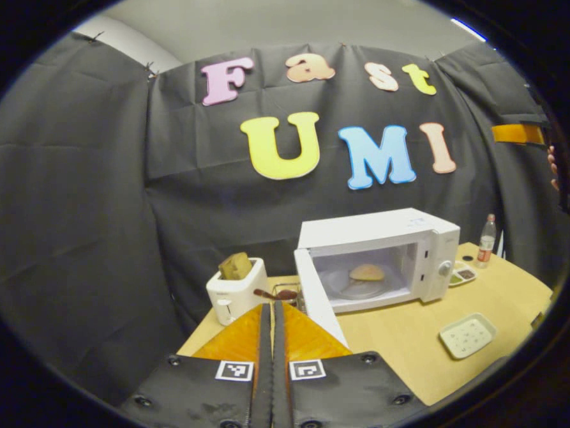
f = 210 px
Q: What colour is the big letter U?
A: The big letter U is yellow.
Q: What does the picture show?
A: A gripper faces a table with kitchen appliances, a bottle and a tray, in front of a dark curtain with colourful letters on it.
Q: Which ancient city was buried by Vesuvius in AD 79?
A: Pompeii was buried by the eruption of Vesuvius in AD 79.
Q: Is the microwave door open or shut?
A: The microwave door is open.
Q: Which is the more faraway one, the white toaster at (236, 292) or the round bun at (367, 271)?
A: the round bun
